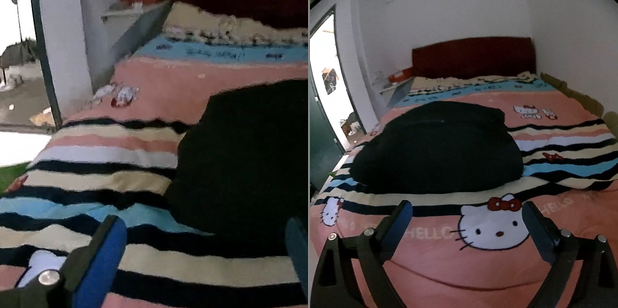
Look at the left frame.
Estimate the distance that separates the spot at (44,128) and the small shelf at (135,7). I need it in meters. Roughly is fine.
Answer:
0.9
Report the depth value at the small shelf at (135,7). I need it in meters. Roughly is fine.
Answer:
1.4
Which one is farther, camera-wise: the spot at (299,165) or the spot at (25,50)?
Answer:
spot at (25,50)
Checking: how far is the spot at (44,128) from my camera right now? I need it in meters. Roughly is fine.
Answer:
1.8
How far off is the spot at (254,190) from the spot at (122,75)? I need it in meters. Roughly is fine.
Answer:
0.8
